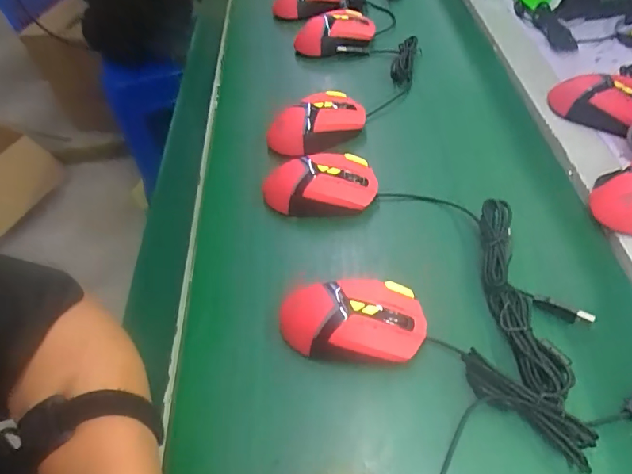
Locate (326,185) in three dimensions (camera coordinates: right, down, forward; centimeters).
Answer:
(1.1, -5.4, 47.2)

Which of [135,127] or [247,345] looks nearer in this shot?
[247,345]

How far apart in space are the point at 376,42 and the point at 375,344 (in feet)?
1.70

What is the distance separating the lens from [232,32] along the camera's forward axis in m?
1.08

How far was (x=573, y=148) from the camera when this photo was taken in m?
0.54

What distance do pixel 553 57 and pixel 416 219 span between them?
1.338ft

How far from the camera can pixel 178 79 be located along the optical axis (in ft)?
3.90

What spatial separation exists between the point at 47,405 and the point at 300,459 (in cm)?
17.3

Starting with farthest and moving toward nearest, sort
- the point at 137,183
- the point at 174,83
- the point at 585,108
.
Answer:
the point at 137,183, the point at 174,83, the point at 585,108

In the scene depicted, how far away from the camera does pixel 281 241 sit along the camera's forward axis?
0.48 m

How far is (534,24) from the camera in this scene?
72.6 cm

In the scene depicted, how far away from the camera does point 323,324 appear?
14.34 inches

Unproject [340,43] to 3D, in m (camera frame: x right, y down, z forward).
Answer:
(0.040, -0.308, 0.714)

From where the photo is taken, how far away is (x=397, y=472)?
31.7 cm

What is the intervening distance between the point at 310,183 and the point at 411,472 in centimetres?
28.1

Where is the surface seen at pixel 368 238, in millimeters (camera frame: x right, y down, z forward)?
(55, 1, 465)

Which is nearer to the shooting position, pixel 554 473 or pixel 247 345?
pixel 554 473

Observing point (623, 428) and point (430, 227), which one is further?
point (430, 227)

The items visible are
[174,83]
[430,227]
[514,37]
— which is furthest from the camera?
[174,83]

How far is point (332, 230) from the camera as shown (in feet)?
1.57

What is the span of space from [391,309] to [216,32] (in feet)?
3.21

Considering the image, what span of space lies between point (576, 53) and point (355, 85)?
1.087ft

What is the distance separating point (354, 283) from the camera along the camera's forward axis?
1.240ft
